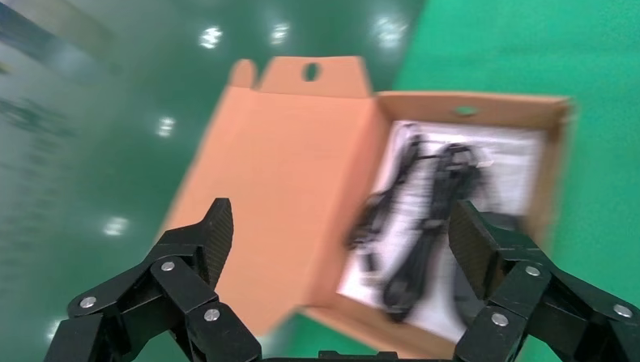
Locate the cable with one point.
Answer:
[430,226]

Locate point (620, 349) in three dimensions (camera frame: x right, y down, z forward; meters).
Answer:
(0.070, 0.039, 0.080)

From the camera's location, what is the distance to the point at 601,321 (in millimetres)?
90

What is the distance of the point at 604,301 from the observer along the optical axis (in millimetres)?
94

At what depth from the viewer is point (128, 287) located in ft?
0.33

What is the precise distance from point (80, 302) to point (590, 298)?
0.456ft

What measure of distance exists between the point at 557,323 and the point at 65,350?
0.13 m

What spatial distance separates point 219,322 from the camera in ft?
0.27

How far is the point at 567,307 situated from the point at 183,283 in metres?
0.11

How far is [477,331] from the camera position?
8.0 centimetres

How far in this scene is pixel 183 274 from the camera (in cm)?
10.1

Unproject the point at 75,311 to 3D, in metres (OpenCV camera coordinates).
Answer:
(-0.063, 0.034, 0.089)

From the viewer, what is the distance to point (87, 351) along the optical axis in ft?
0.25

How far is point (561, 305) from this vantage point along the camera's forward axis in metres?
0.10
